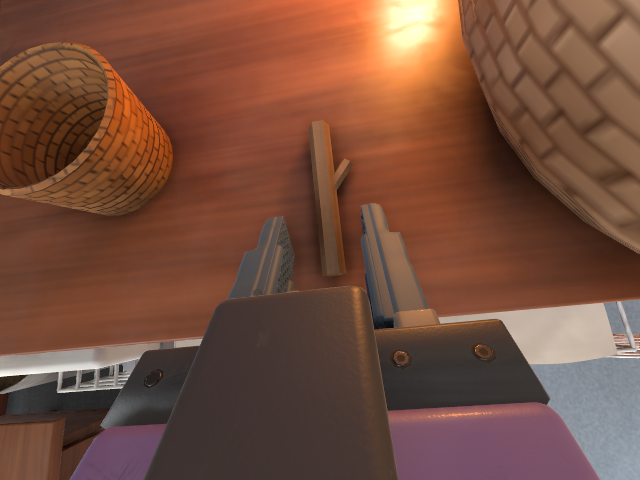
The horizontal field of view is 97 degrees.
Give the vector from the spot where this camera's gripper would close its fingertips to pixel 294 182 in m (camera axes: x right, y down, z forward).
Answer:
(-0.020, -0.034, 0.035)

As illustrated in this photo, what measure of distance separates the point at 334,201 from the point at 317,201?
11 mm

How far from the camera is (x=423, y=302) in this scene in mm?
89

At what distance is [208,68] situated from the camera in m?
0.23

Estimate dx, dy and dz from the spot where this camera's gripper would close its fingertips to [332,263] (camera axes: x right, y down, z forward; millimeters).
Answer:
(4, 18, 6)

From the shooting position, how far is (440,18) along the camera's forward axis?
0.676 ft

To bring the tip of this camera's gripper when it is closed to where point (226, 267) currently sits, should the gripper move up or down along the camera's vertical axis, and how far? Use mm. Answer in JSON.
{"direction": "down", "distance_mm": 22}

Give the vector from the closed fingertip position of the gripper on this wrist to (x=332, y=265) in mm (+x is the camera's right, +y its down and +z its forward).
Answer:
(4, 19, 5)

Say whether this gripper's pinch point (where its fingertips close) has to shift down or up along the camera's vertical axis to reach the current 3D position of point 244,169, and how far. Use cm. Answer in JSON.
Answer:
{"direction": "up", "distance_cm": 4.5}

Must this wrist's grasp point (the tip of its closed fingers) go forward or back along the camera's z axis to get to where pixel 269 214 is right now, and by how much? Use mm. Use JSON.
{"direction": "forward", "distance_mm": 32}

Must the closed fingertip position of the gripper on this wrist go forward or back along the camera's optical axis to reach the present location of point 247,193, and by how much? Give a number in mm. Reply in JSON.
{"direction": "forward", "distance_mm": 37}

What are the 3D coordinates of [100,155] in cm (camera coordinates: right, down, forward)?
(-11.6, -4.5, 15.1)

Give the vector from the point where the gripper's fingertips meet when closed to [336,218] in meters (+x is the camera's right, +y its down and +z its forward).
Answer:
(0.007, -0.008, 0.014)

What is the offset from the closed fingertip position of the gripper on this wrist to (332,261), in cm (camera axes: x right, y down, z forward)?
(0.4, 1.7, 0.6)

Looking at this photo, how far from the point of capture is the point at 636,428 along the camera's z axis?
27.00 inches

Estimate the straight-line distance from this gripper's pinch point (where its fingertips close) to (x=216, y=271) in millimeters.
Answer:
80

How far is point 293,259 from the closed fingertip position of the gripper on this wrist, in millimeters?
25

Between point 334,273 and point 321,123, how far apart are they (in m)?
0.10

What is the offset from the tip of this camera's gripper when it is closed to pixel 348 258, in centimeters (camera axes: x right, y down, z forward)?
(1.4, 1.6, 1.8)
